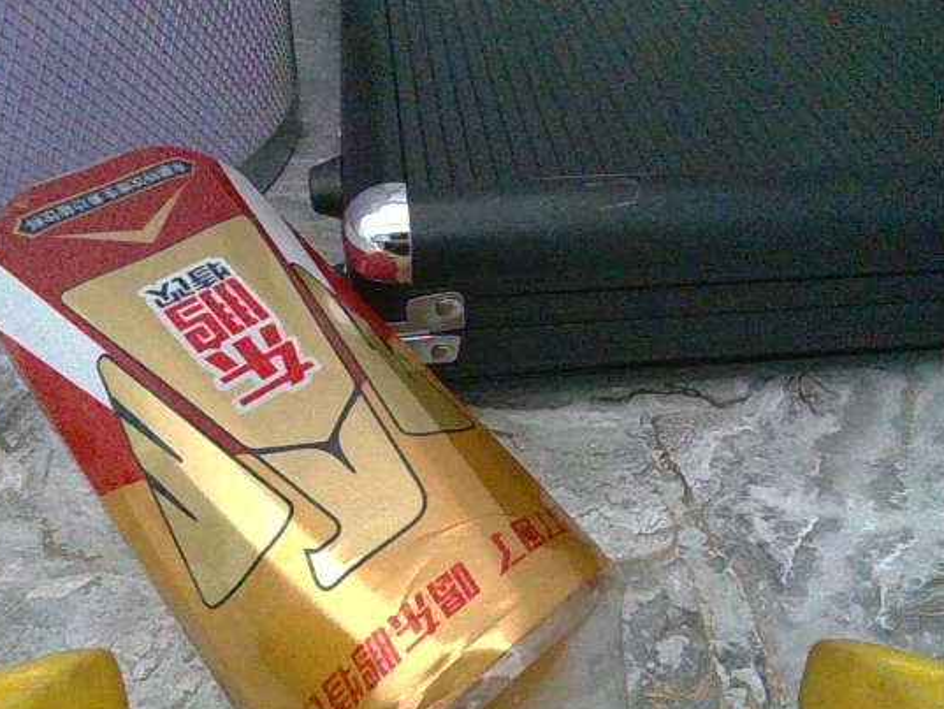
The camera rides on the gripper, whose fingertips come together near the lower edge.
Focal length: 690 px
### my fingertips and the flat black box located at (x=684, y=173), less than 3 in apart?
no

